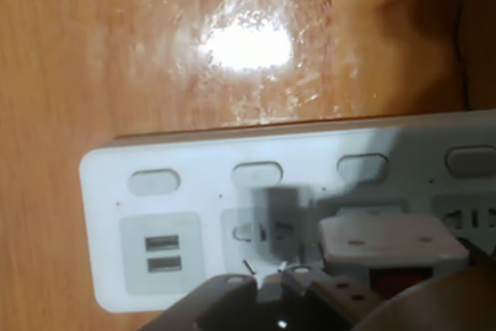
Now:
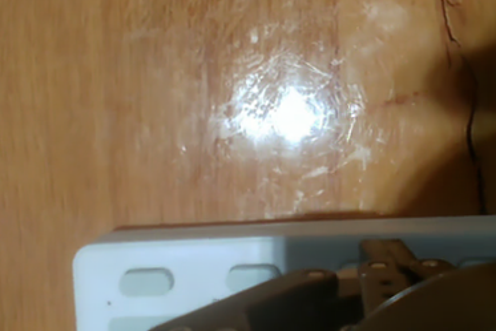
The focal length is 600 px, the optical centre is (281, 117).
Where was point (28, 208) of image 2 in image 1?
[25, 122]
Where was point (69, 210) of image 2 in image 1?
[67, 123]
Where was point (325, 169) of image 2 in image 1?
[318, 75]
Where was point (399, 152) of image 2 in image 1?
[389, 55]
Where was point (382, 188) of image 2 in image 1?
[372, 90]
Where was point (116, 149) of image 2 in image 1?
[110, 61]
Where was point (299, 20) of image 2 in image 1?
out of view
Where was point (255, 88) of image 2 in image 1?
out of view
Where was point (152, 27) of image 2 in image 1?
out of view
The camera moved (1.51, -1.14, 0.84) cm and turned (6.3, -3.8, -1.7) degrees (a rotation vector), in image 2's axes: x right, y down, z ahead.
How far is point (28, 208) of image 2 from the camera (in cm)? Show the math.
In image 1: (25, 122)
Lens distortion: small
With the camera's turn undone = (25, 122) rotated by (-6.3, 3.8, 1.7) degrees = (68, 180)
Parallax in x = 68 − 28 = 40 px
Pixels from centre = 68 − 281 = -213 px
Depth = (focal length × move right − pixels from centre × move ahead) / parallax = (600 × 1.51 − (-213) × 0.84) / 40 = (906 − (-178.92)) / 40 = 1084.92 / 40 = 27.1 cm
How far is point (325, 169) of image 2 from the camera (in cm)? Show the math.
In image 1: (318, 75)
Lens distortion: small
With the camera's turn undone = (318, 75) rotated by (-6.3, 3.8, 1.7) degrees = (358, 143)
Parallax in x = 358 − 325 = 33 px
Pixels from centre = 358 − 281 = 77 px
Depth = (focal length × move right − pixels from centre × move ahead) / parallax = (600 × 1.51 − 77 × 0.84) / 33 = (906 − 64.68) / 33 = 841.32 / 33 = 25.5 cm
